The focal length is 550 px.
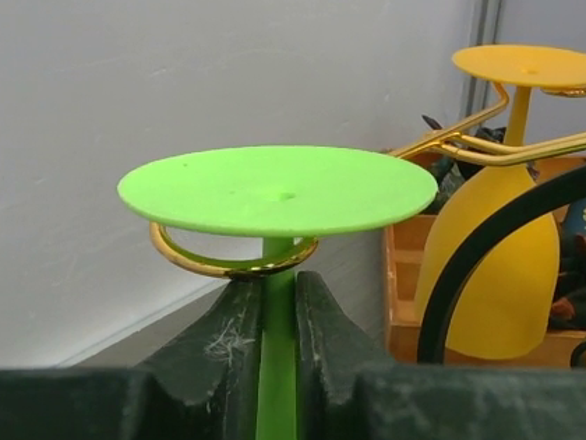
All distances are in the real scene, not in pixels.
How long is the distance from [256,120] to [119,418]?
0.524 meters

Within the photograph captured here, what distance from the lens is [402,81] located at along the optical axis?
69.5 centimetres

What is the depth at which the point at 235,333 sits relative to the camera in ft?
0.317

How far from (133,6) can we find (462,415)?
445mm

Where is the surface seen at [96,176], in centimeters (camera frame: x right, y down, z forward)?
(-16.2, -3.6, 44.7)

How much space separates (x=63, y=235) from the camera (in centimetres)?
44.4

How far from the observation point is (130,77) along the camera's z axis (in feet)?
1.435

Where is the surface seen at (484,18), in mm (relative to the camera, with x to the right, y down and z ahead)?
(264, -277, 752)

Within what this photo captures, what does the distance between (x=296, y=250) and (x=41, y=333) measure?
1.327ft

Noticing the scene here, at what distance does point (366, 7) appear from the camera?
1.971 ft

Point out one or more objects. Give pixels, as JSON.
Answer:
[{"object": "green wine glass", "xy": [276, 190]}]

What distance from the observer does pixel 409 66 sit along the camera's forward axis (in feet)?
2.282

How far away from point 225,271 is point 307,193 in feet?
0.085

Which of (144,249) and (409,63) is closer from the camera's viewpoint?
(144,249)

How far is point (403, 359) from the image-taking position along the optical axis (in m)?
0.446

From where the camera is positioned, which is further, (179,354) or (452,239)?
(452,239)

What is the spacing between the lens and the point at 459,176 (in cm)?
59.3

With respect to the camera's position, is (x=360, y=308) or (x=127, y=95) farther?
(x=360, y=308)
